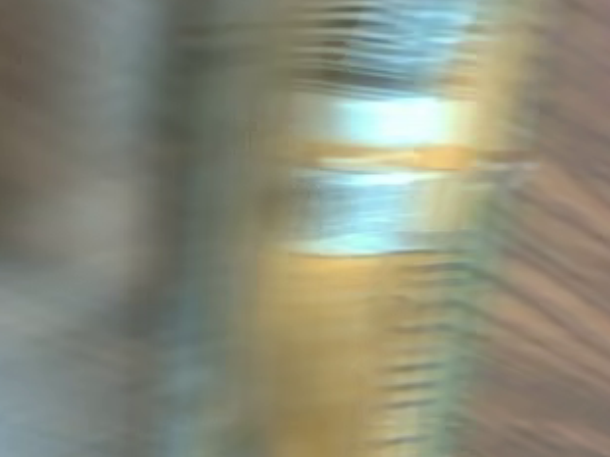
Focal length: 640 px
In the comparison between pixel <185, 183> and pixel <473, 146>, the closer to the camera is pixel <185, 183>.
The camera's distance to pixel <542, 116> is greater than its distance to pixel <216, 281> by 2.3 centimetres.
Along the camera's viewing axis, pixel <569, 332> is 18.9 centimetres out.
The camera's distance to pixel <385, 48> comes out to 14.5 centimetres.
The range from the camera to pixel <406, 301> is 16.5 centimetres.
